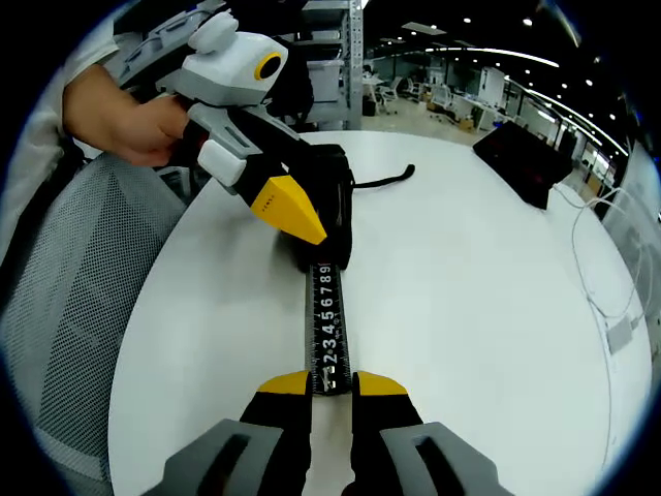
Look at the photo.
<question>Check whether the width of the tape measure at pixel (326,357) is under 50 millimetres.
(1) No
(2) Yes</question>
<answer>(2)</answer>
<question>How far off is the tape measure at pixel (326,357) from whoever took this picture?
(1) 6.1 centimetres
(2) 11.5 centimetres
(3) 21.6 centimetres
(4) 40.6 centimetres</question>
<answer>(2)</answer>
